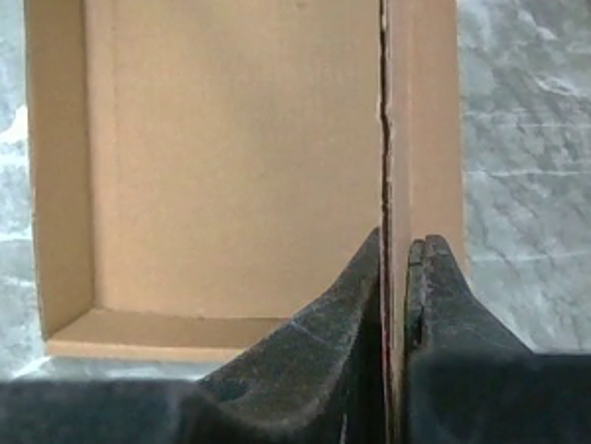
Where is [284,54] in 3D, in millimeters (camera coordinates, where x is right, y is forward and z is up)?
(-4, 284, 61)

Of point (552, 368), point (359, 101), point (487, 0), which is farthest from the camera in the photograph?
point (487, 0)

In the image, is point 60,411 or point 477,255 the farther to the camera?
point 477,255

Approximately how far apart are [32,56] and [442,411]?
281 millimetres

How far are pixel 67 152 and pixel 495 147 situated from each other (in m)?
0.161

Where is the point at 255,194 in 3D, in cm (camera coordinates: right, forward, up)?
(-1.4, 29.3, 1.1)

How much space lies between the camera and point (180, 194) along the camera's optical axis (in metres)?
0.301

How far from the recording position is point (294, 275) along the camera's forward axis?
0.293 meters

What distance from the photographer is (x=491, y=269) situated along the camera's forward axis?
1.004 ft

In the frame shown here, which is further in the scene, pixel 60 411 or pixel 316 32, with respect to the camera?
pixel 316 32

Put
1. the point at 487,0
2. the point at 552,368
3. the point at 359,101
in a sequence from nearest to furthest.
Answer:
the point at 552,368, the point at 359,101, the point at 487,0

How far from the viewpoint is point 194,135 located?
29.7 centimetres

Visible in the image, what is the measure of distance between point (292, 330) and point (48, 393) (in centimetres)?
6.6

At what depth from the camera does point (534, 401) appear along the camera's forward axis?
0.032 m

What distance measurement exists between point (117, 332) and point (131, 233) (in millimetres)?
36

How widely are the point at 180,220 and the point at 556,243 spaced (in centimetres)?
14.7

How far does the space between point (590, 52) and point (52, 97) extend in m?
0.207

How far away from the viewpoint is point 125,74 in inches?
11.81

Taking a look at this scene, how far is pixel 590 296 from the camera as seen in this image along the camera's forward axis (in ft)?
1.002

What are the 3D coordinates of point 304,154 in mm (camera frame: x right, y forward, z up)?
(4, 286, 25)

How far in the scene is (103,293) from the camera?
1.021 ft

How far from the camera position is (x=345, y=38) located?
0.277 m
